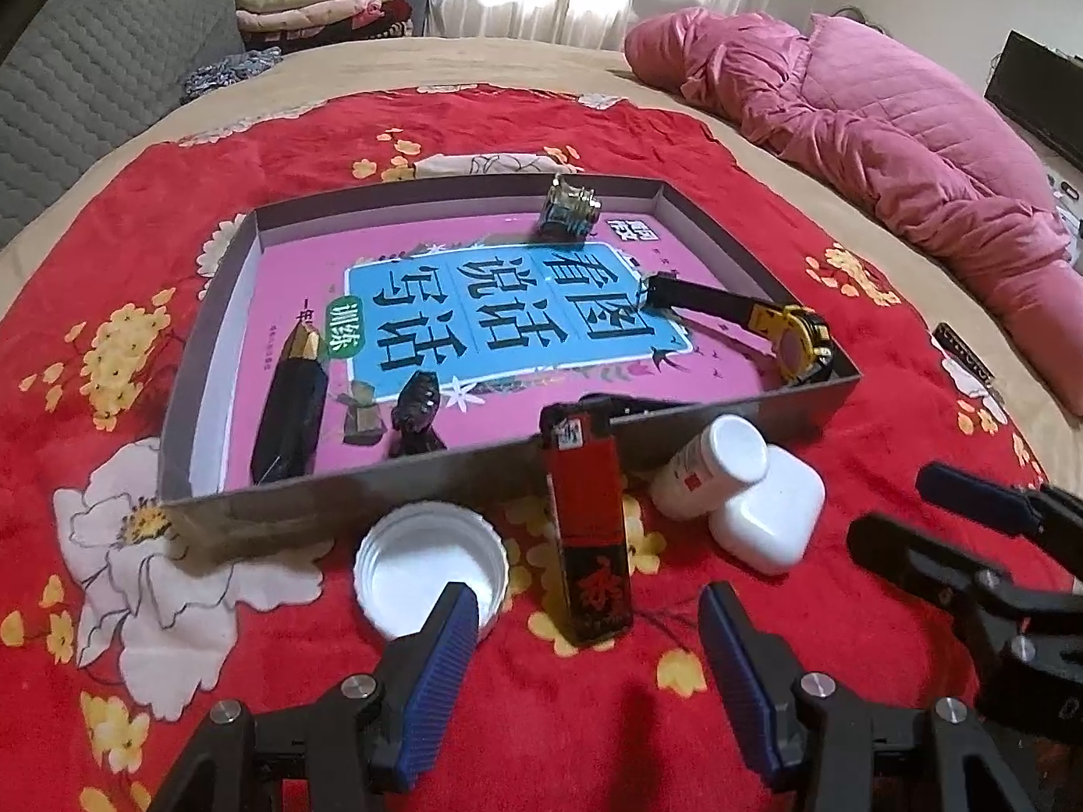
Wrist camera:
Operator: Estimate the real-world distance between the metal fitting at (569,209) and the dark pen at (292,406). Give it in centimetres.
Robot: The distance is about 19.8 centimetres.
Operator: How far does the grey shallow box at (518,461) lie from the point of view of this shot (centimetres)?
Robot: The depth is 15.6 centimetres.
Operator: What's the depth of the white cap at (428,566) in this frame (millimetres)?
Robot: Around 149 millimetres.
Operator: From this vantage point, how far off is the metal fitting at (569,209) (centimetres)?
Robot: The depth is 25.9 centimetres.
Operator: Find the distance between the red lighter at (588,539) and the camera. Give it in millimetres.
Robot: Depth: 147 millimetres.
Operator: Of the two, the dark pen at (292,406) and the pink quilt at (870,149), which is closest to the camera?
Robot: The dark pen, by the look of it.
